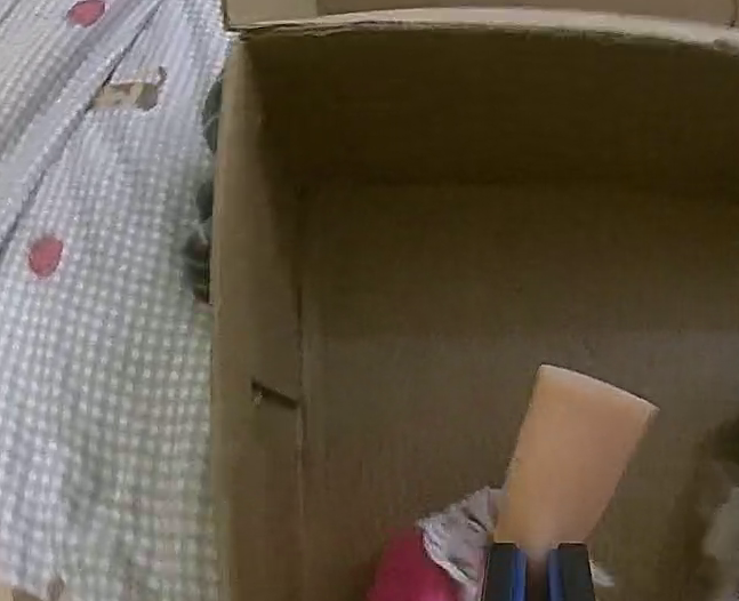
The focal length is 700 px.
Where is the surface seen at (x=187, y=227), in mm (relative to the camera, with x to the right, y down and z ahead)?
(-88, -36, 332)

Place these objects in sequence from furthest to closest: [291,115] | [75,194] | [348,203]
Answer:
[75,194], [348,203], [291,115]

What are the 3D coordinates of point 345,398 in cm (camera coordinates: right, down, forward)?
(-0.9, 3.4, 24.9)

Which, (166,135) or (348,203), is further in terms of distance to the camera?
(166,135)

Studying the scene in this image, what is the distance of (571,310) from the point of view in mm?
251

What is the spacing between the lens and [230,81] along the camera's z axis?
0.164 metres

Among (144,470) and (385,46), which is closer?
(385,46)

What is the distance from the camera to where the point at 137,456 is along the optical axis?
27.0 centimetres

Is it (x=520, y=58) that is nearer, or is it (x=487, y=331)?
(x=520, y=58)

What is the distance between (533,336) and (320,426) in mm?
83

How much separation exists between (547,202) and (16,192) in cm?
27.5

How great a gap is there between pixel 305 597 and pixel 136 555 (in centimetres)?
7.2

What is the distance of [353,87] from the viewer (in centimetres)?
19.0

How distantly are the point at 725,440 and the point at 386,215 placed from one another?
0.154 m

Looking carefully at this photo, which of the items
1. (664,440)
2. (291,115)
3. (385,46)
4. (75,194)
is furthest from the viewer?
(75,194)

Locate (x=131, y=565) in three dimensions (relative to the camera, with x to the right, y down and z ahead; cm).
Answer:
(-9.4, 9.5, 24.3)

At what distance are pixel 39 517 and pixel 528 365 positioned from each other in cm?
20.2

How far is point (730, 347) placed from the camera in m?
0.244

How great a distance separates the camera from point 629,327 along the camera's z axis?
0.815ft

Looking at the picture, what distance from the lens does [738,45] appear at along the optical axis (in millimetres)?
159

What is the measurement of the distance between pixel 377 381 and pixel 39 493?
148 mm

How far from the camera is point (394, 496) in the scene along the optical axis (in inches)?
9.40

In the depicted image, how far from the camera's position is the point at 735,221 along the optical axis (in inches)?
10.05
